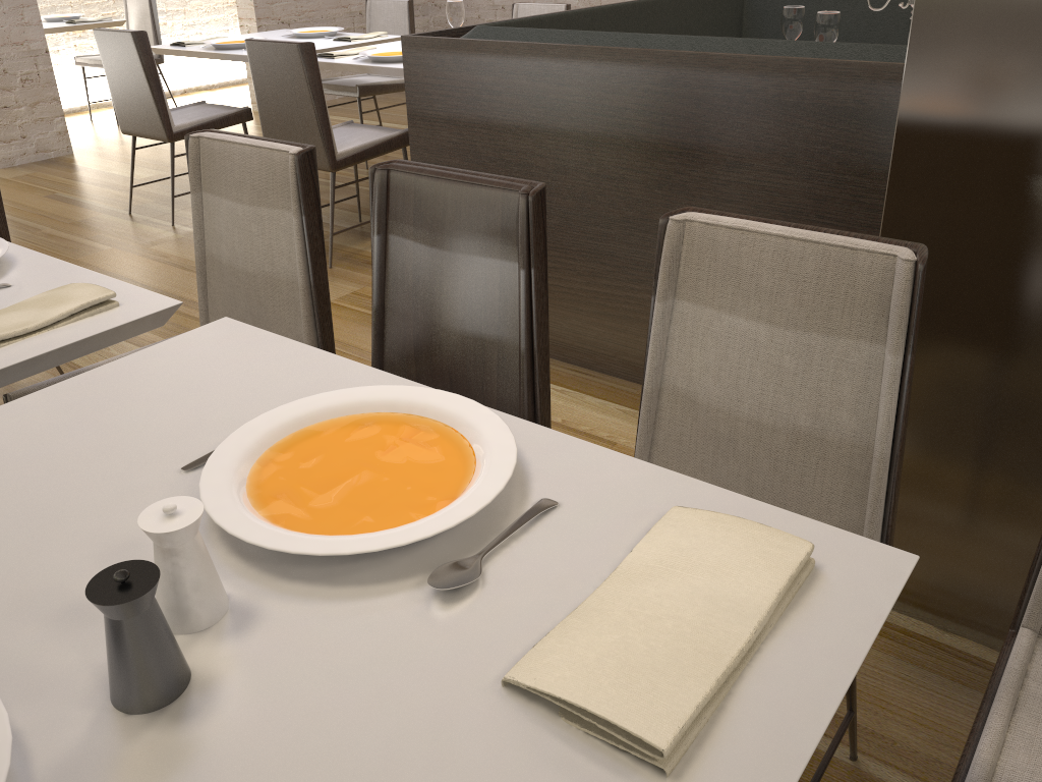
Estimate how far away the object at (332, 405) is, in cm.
93.8
